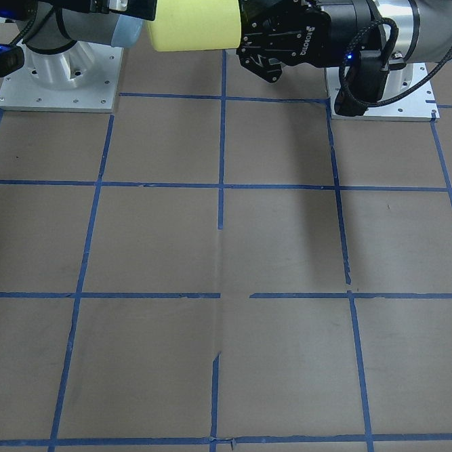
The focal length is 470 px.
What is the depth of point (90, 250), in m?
0.89
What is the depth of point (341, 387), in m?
0.78
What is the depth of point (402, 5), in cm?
51.2
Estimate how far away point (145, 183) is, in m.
0.96
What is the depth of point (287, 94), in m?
1.10
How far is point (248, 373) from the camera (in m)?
0.79
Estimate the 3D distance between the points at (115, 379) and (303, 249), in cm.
40.3
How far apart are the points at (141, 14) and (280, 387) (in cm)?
59.5
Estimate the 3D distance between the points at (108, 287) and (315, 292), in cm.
37.4
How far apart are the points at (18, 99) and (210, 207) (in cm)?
50.4
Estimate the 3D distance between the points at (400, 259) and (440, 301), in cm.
10.5
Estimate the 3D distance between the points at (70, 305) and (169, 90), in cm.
53.7
